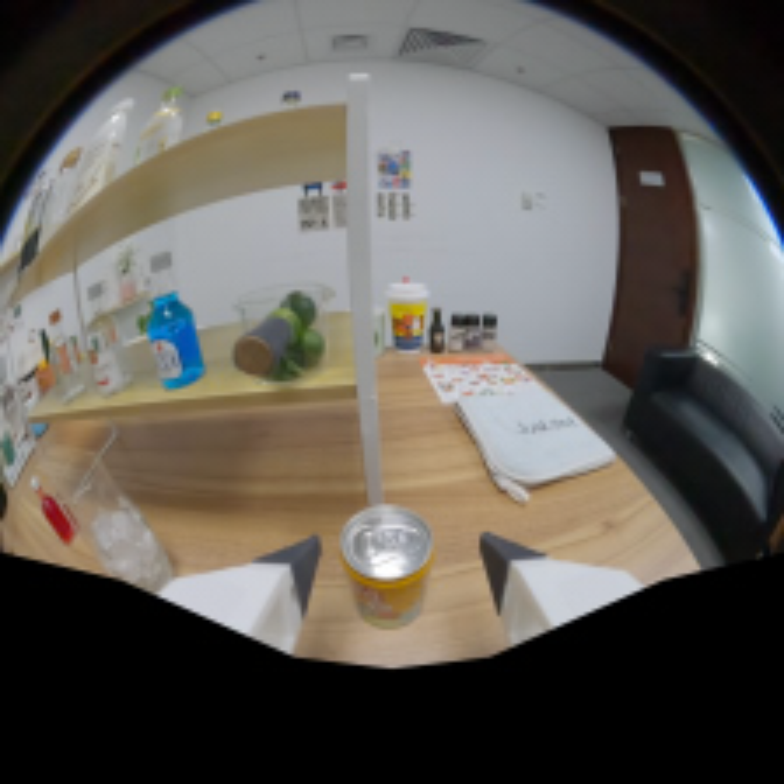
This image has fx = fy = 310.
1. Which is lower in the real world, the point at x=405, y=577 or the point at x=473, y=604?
point at x=473, y=604
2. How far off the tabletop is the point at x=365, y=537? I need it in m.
0.095
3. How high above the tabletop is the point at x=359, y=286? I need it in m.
0.218
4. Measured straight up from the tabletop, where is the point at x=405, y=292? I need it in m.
0.137
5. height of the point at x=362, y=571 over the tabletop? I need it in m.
0.093
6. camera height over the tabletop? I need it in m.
0.242
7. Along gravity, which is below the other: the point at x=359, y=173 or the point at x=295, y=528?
point at x=295, y=528
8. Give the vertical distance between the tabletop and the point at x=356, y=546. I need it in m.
0.094
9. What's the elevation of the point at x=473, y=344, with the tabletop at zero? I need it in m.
0.020
